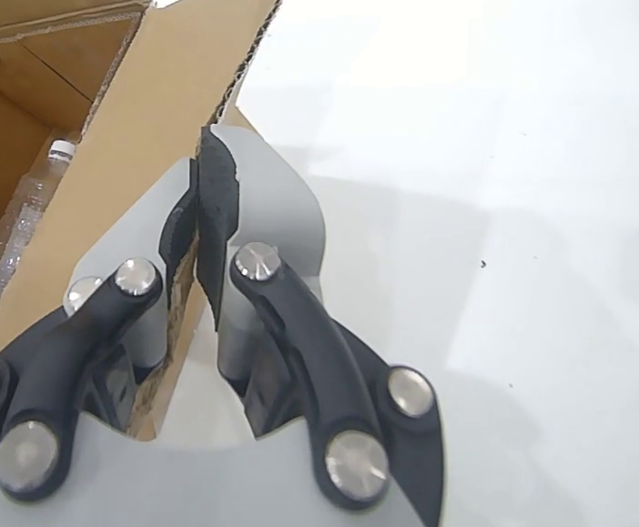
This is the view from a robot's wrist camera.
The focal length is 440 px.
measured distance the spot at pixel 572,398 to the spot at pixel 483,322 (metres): 0.049
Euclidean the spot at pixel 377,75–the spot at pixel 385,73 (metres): 0.006
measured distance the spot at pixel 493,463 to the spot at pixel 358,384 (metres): 0.210
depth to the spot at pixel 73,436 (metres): 0.059
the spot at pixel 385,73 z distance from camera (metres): 0.335
